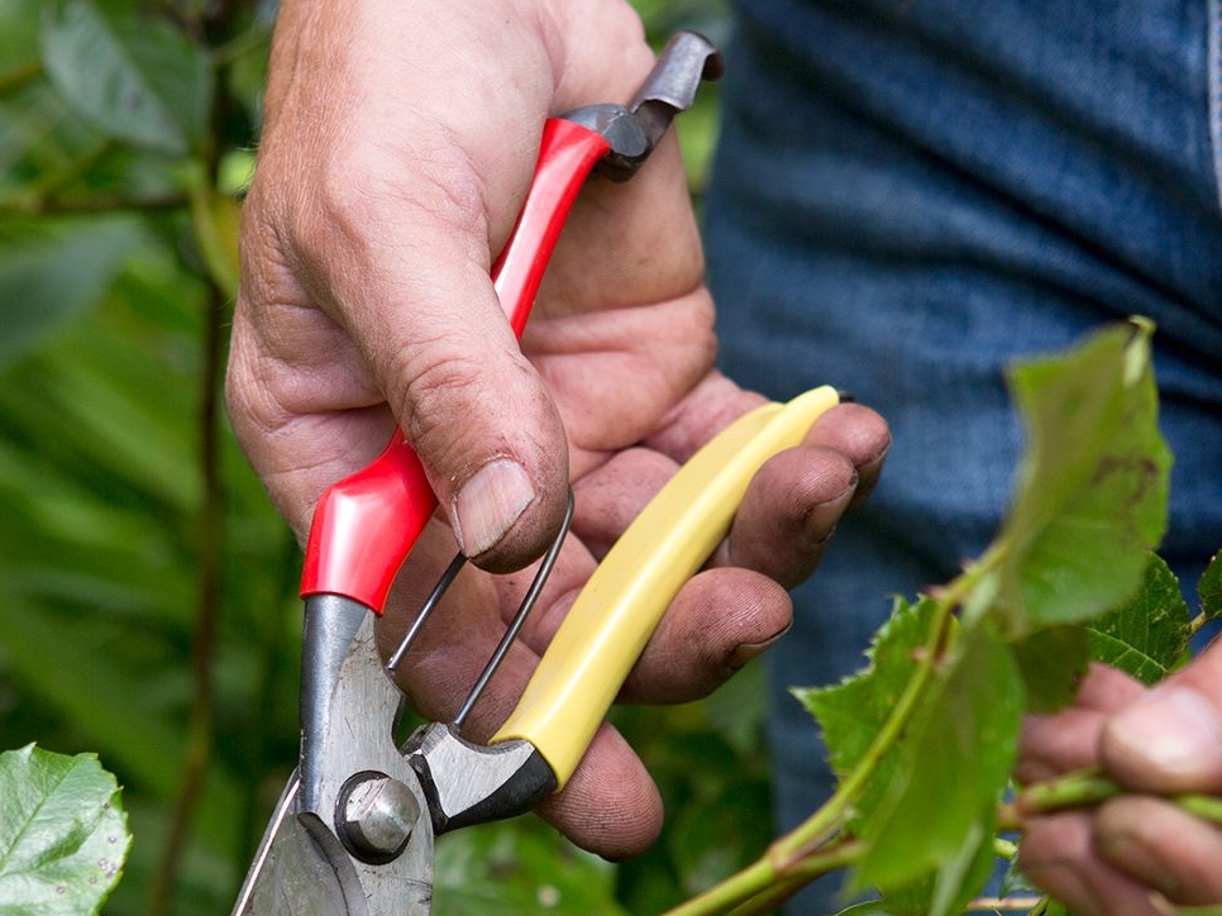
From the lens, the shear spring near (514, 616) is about 557 mm away.
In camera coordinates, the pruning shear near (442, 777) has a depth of 503 mm.
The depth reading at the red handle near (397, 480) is 510 mm.
